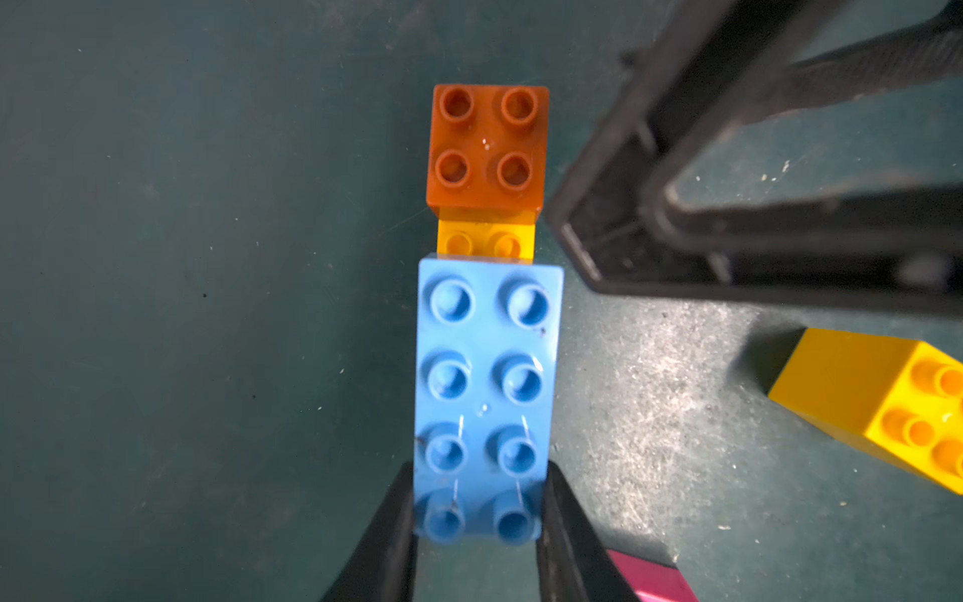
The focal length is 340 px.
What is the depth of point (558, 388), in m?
0.140
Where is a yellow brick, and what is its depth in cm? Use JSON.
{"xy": [479, 239], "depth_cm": 9.3}
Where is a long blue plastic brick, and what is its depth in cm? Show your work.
Position in the image: (489, 304)
Edges: (472, 534), (492, 259)
Size in the image = √((492 − 472)² + (534 − 259)²) = 276 px
Real size ≈ 6.3 cm
Depth = focal length × real size / size in the image = 340 × 6.3 / 276 = 7.8 cm
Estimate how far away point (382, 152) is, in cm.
14.4
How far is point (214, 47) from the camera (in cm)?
15.0
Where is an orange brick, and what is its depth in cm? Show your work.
Position in the image: (489, 122)
Edges: (429, 150), (545, 156)
Size in the image = √((545 − 429)² + (156 − 150)²) = 116 px
Real size ≈ 2.9 cm
Depth = focal length × real size / size in the image = 340 × 2.9 / 116 = 8.5 cm
